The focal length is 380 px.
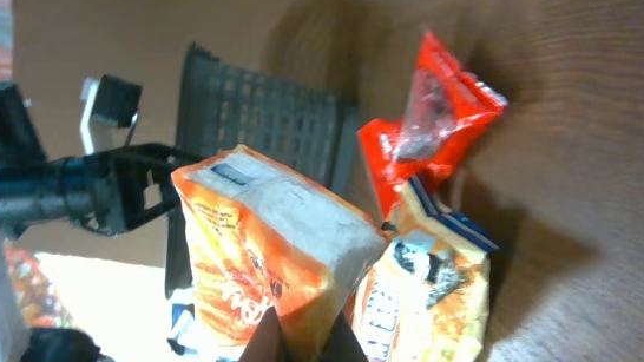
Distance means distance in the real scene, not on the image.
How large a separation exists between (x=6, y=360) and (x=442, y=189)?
50.6cm

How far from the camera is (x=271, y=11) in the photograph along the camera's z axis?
0.902m

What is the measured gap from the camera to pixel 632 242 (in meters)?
0.181

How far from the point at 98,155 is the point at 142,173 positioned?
0.133 ft

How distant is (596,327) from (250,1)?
903mm

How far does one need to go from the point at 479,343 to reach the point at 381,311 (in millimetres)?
77

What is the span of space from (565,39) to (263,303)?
0.802 ft

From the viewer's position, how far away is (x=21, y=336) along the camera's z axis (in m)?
0.425

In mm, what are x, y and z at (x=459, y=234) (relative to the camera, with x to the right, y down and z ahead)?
(91, 35, 258)

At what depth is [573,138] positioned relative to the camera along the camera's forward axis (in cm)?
22.2

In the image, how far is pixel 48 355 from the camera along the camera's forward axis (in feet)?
1.444

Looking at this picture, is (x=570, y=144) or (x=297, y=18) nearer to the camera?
(x=570, y=144)

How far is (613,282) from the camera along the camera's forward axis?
186mm

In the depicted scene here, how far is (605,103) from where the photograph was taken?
0.206m

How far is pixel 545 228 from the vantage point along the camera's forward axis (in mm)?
231

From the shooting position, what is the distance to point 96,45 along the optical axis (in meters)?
0.820

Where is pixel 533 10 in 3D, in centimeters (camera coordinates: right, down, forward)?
(14.6, -11.8, 27.2)

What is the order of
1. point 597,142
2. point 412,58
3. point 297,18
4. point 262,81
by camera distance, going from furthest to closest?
point 297,18 → point 262,81 → point 412,58 → point 597,142

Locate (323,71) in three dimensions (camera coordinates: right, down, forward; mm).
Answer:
(3, -271, 953)

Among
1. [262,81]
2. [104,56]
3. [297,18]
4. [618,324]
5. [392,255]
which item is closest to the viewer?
[618,324]

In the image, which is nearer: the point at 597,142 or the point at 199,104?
the point at 597,142

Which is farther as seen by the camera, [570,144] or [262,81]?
[262,81]

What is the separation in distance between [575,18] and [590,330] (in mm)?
177
